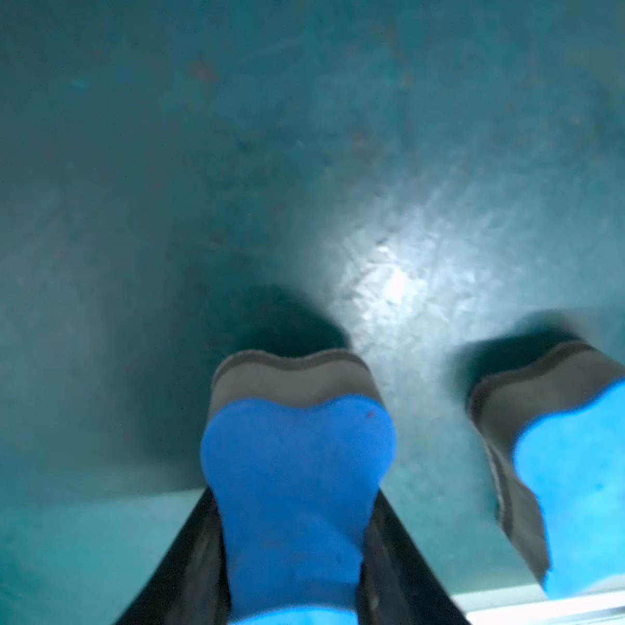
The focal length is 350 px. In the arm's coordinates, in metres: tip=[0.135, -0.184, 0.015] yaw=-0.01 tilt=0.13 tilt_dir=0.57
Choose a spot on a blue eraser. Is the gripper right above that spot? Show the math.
Blue eraser: at (297, 475)
Where the gripper would land: (294, 501)
Gap right in the picture ~ -0.001 m
Gap up in the picture ~ 0.025 m
Picture right, in the arm's axes = (cos(yaw), sin(yaw)) = (cos(-0.01), sin(-0.01)) = (1.000, -0.010)
Picture up, in the arm's axes = (-sin(yaw), cos(yaw)) = (0.010, 1.000)
Move = gap right * picture right + gap up * picture up = -0.001 * (1.000, -0.010) + 0.025 * (0.010, 1.000) = (-0.001, 0.025) m
New position = tip + move = (0.135, -0.184) + (-0.001, 0.025) = (0.134, -0.159) m
Distance to move = sqrt((-0.001)**2 + 0.025**2) = 0.025 m
Lined up (within 0.02 m)? 0.025 >= 0.02, so no
